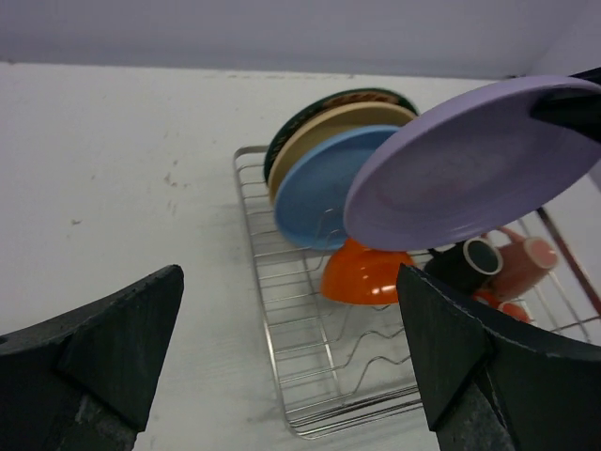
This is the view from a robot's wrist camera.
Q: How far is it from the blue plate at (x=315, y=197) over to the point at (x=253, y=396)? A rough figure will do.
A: 23 cm
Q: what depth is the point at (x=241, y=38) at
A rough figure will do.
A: 63 cm
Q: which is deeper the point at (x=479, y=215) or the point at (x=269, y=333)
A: The point at (x=269, y=333)
